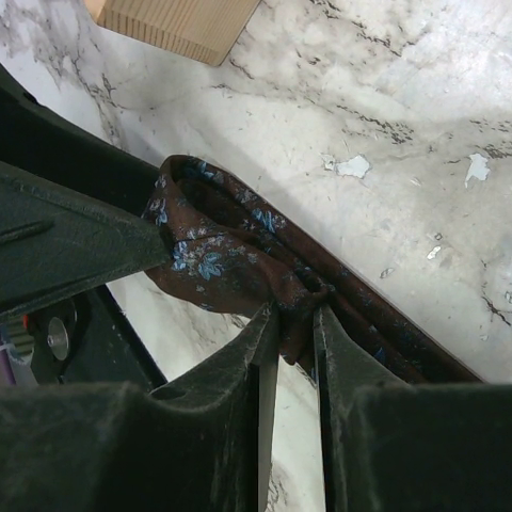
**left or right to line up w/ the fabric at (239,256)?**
left

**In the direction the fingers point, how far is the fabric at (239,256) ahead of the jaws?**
0.3in

